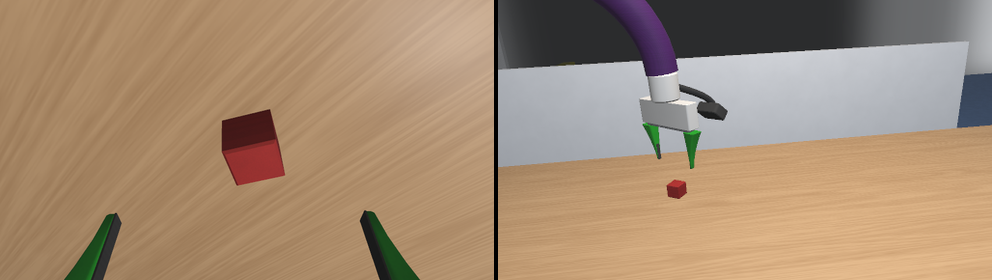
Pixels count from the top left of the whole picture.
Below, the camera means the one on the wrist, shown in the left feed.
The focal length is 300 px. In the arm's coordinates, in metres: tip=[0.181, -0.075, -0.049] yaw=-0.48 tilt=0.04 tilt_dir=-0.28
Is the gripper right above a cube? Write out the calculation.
Cube: at (251, 148)
Where the gripper would land: (238, 152)
Offset right in the picture ≈ 0.006 m
Offset up in the picture ≈ 0.003 m
Picture right, in the arm's axes = (cos(yaw), sin(yaw)) = (cos(-0.48), sin(-0.48)) = (0.887, -0.462)
Picture up, in the arm's axes = (-sin(yaw), cos(yaw)) = (0.462, 0.887)
Move = offset right · picture right + offset up · picture up = 0.006 · (0.887, -0.462) + 0.003 · (0.462, 0.887) = (0.007, 0.000) m
New position = tip + move = (0.181, -0.075) + (0.007, 0.000) = (0.188, -0.075) m
Distance to move = √(0.007² + 0.000²) = 0.007 m
Lined up (within 0.02 m)? 0.007 < 0.02, so yes
